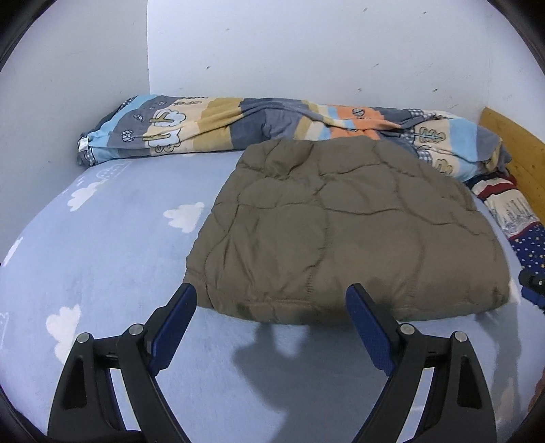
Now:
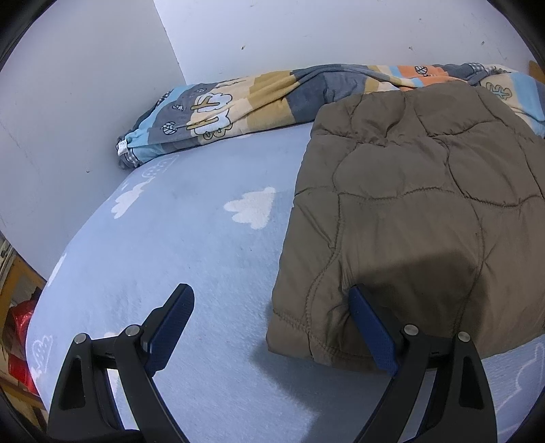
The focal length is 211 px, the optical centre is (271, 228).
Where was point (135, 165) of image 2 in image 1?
[91, 164]
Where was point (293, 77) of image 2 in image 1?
[239, 109]
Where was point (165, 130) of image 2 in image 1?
[124, 137]
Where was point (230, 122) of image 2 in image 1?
[179, 140]
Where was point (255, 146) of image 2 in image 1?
[196, 166]
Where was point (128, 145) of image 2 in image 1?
[89, 143]
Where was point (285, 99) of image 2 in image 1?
[228, 127]
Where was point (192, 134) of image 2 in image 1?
[146, 145]
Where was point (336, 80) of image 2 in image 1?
[274, 117]
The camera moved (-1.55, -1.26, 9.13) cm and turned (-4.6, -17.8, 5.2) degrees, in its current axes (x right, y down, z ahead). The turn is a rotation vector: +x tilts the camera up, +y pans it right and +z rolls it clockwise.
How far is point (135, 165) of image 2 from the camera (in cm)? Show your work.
Match in image 1: (91, 164)
Lens distortion: too large to triangulate
Depth ≈ 59.1 cm
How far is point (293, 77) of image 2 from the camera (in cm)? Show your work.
Match in image 1: (239, 109)
Lens distortion: too large to triangulate
Depth ≈ 39.1 cm
